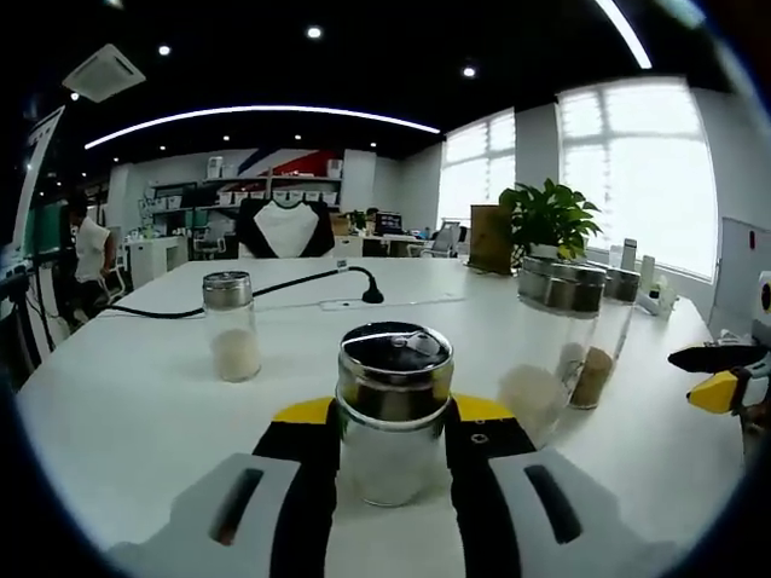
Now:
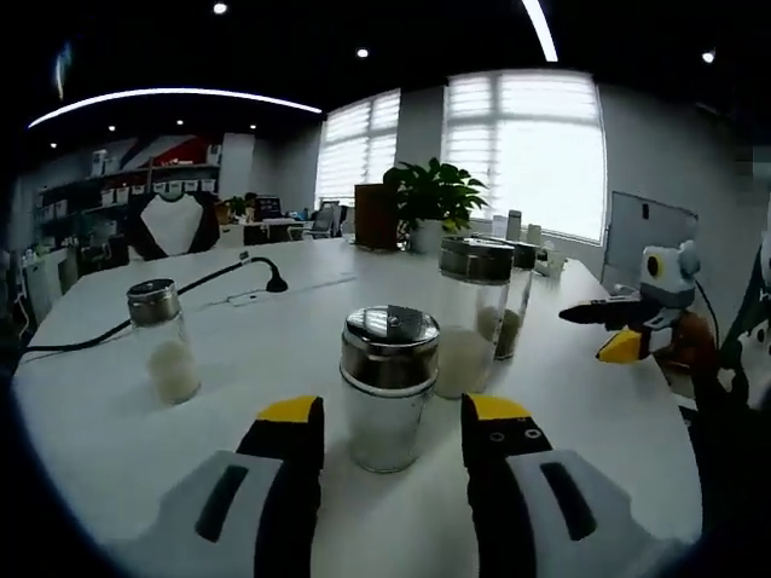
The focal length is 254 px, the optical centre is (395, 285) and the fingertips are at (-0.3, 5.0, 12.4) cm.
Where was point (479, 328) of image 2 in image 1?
[560, 369]
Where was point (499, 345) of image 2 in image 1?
[579, 390]
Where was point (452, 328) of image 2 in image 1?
[522, 367]
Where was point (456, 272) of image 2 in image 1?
[534, 298]
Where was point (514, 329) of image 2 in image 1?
[604, 374]
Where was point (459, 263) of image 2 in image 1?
[538, 286]
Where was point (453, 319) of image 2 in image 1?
[531, 358]
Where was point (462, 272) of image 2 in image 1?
[540, 298]
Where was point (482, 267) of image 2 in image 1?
[568, 295]
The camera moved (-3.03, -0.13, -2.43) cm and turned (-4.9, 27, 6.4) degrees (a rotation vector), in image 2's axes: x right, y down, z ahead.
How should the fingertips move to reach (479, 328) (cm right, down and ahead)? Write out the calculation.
Same point in image 1: (560, 369)
Lens distortion: too large to triangulate
Estimated depth ≈ 16.3 cm
Right of the camera ≈ 5.7 cm
Down from the camera ≈ 2.9 cm
Offset = (right, down, depth) − fingertips = (5.7, 2.9, 16.3) − (-0.3, 5.0, 12.4) = (6.0, -2.1, 3.9) cm
Is that point where the fingertips would close? no
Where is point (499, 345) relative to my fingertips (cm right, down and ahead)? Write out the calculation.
Same point in image 1: (579, 390)
Lens distortion: too large to triangulate
Estimated depth ≈ 23.8 cm
Right of the camera ≈ 10.6 cm
Down from the camera ≈ 6.0 cm
Offset = (right, down, depth) − fingertips = (10.6, 6.0, 23.8) − (-0.3, 5.0, 12.4) = (10.9, 1.0, 11.4) cm
Is that point where the fingertips would close? no
